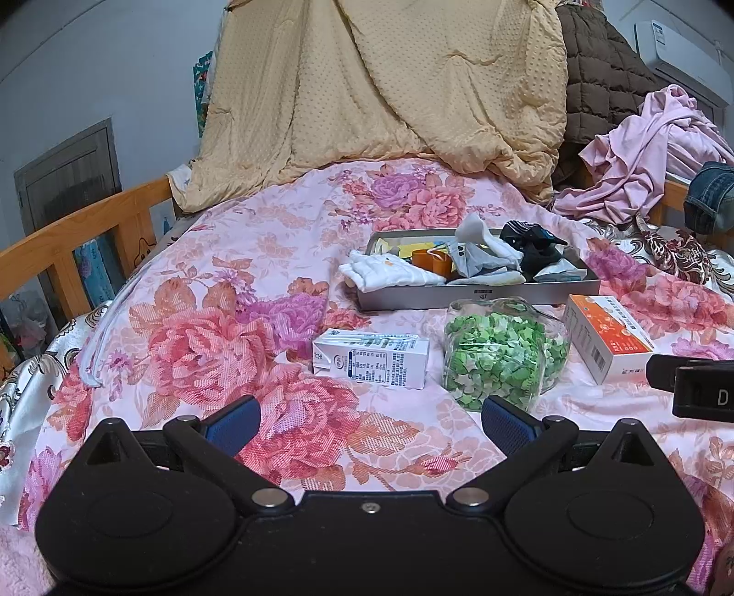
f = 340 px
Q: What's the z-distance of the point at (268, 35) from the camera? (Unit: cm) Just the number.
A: 89.8
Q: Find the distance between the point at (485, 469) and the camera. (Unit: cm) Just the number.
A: 22.9
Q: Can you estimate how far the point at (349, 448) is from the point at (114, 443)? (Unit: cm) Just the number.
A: 20.1
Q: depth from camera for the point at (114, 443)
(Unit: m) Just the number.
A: 0.070
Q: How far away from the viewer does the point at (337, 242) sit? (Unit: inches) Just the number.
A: 24.2
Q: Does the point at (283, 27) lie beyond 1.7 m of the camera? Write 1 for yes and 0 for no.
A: 0
